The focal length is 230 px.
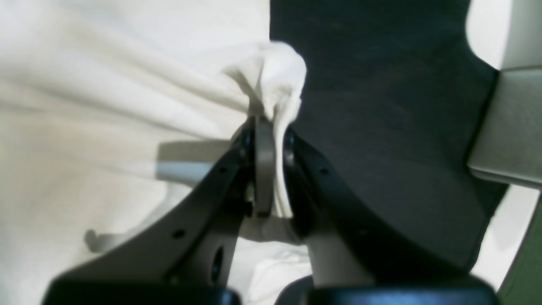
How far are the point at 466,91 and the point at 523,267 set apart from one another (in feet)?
0.830

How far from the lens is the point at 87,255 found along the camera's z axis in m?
0.148

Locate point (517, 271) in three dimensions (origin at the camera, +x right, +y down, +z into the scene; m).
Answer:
(0.311, 0.150, 0.287)

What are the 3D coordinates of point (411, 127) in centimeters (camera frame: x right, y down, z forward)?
(12.6, -2.3, 21.0)

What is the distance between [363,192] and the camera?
0.669ft

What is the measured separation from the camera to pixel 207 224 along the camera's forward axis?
0.061m

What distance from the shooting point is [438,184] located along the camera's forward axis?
0.227 metres

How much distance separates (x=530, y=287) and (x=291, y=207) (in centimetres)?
42.5

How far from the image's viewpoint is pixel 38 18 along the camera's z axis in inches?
4.92

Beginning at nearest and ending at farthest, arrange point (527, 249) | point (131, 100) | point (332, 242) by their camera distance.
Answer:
point (332, 242) < point (131, 100) < point (527, 249)

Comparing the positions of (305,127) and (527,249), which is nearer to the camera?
(305,127)

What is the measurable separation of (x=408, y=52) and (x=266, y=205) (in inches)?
7.54

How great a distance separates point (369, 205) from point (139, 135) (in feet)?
0.619

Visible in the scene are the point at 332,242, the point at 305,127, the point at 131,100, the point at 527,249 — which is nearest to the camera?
the point at 332,242

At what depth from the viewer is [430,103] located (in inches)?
8.37

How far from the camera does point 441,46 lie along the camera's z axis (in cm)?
20.8

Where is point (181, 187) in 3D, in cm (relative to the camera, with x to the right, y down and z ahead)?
(-5.6, 2.1, 14.3)

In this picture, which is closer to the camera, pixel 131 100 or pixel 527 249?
pixel 131 100

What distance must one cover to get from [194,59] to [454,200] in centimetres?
27.4

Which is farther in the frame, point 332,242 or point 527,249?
point 527,249

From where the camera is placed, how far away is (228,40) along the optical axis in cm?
14.8

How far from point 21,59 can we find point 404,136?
272 mm

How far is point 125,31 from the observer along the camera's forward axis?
0.134 metres
